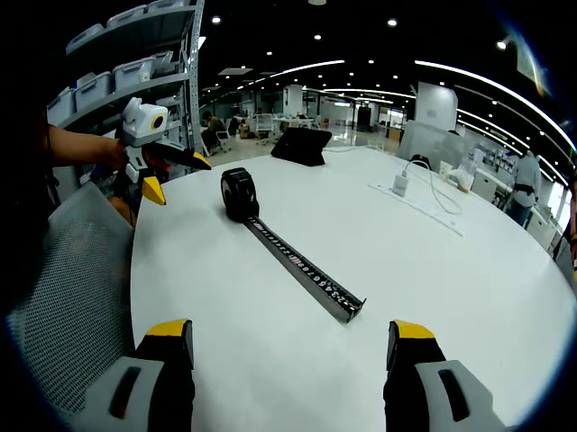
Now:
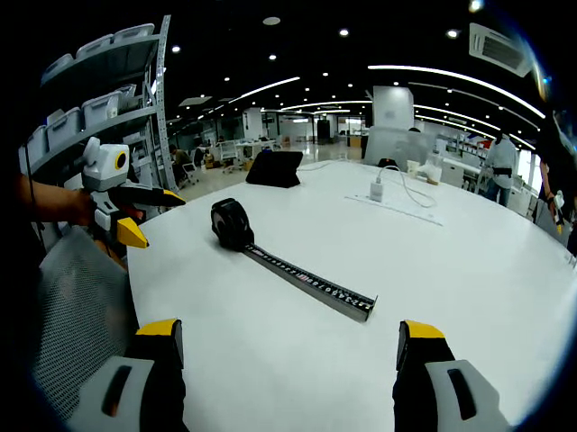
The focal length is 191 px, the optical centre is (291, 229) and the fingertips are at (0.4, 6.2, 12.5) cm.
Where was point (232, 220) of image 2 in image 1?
[238, 189]
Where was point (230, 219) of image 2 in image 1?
[236, 188]
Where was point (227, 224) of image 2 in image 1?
[233, 193]
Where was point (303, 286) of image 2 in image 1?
[293, 270]
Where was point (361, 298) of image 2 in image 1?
[349, 296]
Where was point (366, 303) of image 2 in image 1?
[352, 303]
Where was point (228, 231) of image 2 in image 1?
[233, 200]
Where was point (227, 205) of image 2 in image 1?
[236, 174]
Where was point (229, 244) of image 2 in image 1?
[232, 213]
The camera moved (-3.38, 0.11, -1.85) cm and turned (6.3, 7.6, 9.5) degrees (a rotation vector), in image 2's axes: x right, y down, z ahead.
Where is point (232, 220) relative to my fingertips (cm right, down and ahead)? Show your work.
In image 1: (238, 189)
Lens distortion: small
Without the rotation = (238, 189) rotated by (-6.3, -7.6, -9.5) degrees = (206, 221)
Shift in x = 206 - 232 = -26 px
Pixels from centre = 206 - 291 = -85 px
Depth = (focal length · move right - pixels from centre · move ahead) / shift = (191 · (-3.38) - (-85) · (-1.85)) / (-26) = (-645.58 - 157.25) / (-26) = -802.83 / (-26) = 30.9 cm
Right of the camera ≈ -9.8 cm
Down from the camera ≈ -1.6 cm
From the fingertips = (right, down, depth) - fingertips = (-9.8, -1.6, 30.9) - (0.4, 6.2, 12.5) = (-10.2, -7.8, 18.4) cm
If I closed now, would that point be between the fingertips? no
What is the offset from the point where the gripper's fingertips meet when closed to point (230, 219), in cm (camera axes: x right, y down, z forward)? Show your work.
In image 1: (236, 188)
Lens distortion: small
Without the rotation = (236, 188) rotated by (-6.3, -7.6, -9.5) degrees = (204, 220)
Shift in x = 204 - 230 = -26 px
Pixels from centre = 204 - 291 = -87 px
Depth = (focal length · move right - pixels from centre · move ahead) / shift = (191 · (-3.38) - (-87) · (-1.85)) / (-26) = (-645.58 - 160.95) / (-26) = -806.53 / (-26) = 31.0 cm
Right of the camera ≈ -10.2 cm
Down from the camera ≈ -1.7 cm
From the fingertips = (right, down, depth) - fingertips = (-10.2, -1.7, 31.0) - (0.4, 6.2, 12.5) = (-10.6, -7.9, 18.5) cm
If I closed now, would that point be between the fingertips? no
